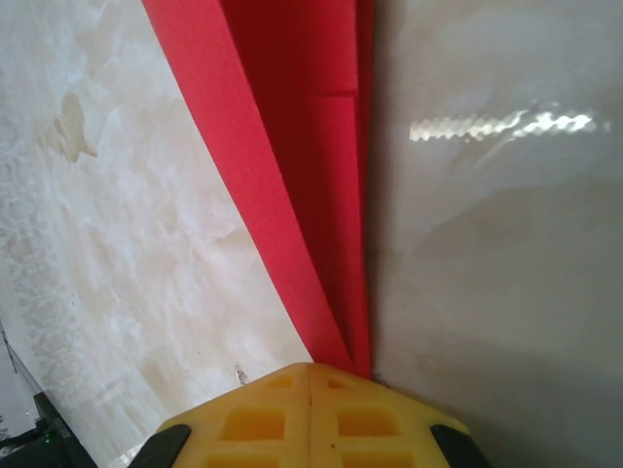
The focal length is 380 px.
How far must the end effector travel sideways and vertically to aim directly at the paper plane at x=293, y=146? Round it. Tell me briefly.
Adjust 0 cm to the left and 6 cm up.
